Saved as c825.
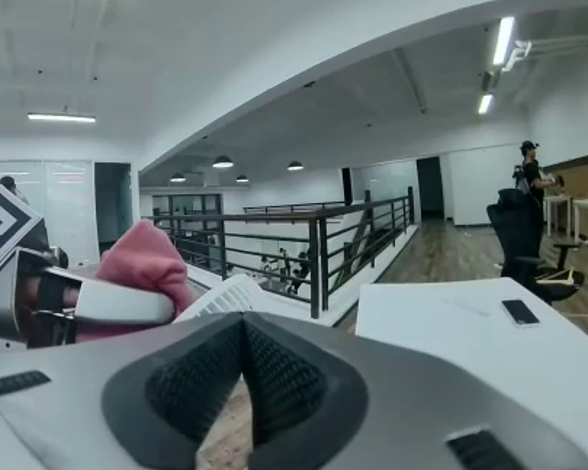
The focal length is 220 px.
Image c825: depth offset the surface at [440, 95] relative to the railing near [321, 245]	235 centimetres.
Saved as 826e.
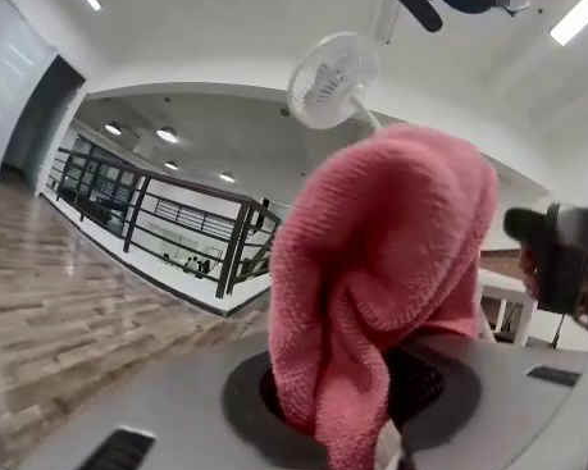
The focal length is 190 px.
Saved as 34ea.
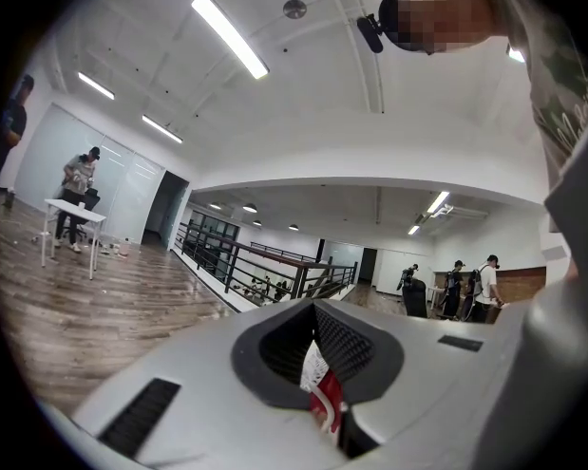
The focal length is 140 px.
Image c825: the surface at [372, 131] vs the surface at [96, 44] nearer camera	The surface at [96, 44].
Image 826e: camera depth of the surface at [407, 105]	147 centimetres.
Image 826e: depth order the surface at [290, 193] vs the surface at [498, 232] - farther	The surface at [290, 193].
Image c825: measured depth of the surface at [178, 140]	283 centimetres.
